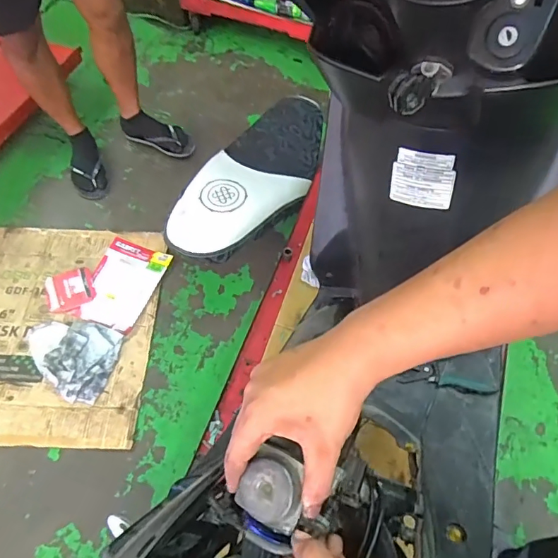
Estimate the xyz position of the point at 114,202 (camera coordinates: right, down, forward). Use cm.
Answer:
(-52.9, -24.7, 151.5)

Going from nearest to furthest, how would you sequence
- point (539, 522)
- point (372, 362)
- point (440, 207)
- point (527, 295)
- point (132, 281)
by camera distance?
point (527, 295)
point (372, 362)
point (440, 207)
point (539, 522)
point (132, 281)

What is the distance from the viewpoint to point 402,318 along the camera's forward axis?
34.2cm

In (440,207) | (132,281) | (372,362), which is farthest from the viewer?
(132,281)

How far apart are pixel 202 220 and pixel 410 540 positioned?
82.2 cm

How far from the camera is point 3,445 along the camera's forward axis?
1.109 metres

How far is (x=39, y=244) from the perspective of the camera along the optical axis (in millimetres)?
1417

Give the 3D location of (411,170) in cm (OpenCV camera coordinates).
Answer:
(17.0, -14.0, 60.5)

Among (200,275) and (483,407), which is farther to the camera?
(200,275)

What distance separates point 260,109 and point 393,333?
1.593 m

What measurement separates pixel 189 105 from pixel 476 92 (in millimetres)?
1454

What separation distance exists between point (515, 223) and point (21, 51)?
4.611ft

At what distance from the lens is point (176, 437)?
1128 millimetres

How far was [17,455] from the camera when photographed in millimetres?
1099

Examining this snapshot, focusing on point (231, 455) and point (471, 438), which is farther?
point (471, 438)

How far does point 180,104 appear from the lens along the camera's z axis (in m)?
1.738

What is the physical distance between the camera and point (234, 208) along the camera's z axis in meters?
1.159

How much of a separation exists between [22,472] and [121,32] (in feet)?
3.836

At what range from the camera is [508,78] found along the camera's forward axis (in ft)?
1.451

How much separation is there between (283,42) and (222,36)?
289 millimetres

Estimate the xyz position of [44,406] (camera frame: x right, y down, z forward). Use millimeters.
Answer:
(-578, 315, 1161)

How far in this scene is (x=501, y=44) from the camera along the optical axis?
1.390 feet
